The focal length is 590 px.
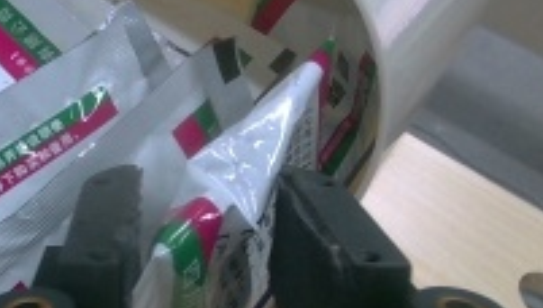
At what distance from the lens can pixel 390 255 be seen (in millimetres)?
77

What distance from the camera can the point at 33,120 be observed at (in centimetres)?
10.8

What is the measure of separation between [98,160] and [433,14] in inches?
3.65

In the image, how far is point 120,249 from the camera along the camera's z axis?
0.07 m

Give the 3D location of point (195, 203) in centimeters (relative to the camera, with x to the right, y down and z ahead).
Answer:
(-1.1, 0.7, 8.3)

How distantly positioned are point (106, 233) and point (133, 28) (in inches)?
2.55

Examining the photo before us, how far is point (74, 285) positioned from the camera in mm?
66

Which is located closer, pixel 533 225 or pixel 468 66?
pixel 533 225

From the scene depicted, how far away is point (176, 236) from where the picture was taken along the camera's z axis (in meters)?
0.08

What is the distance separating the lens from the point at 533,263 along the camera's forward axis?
0.41m

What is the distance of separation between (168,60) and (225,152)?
45mm

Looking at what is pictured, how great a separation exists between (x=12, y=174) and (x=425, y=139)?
165.8 cm

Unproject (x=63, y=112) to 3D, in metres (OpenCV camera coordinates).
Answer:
(-0.041, -0.008, 0.112)

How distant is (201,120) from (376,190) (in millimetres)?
299

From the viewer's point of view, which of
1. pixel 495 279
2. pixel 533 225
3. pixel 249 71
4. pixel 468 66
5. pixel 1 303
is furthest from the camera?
pixel 468 66

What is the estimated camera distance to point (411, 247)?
379 millimetres

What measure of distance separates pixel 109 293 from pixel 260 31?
13.8cm

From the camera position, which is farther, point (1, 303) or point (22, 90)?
point (22, 90)

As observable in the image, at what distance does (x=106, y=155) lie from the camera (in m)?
0.09

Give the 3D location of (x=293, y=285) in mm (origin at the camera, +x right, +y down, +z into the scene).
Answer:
(3, 19, 89)

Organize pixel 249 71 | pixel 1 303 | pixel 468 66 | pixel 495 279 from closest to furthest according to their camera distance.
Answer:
pixel 1 303, pixel 249 71, pixel 495 279, pixel 468 66

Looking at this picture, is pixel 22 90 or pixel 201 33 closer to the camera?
pixel 22 90

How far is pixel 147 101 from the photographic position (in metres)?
0.11
